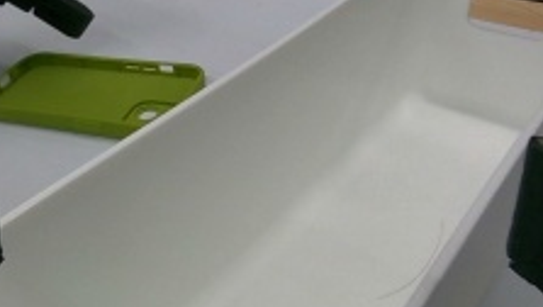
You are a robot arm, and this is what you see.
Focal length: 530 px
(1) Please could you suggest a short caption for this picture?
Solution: Green phone case beside a white container
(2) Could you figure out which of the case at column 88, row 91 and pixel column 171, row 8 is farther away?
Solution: pixel column 171, row 8
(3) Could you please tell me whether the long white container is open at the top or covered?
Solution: The long white container is open at the top.
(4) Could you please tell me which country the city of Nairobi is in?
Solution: Kenya
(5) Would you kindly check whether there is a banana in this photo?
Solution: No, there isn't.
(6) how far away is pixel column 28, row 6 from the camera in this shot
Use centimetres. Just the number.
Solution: 36
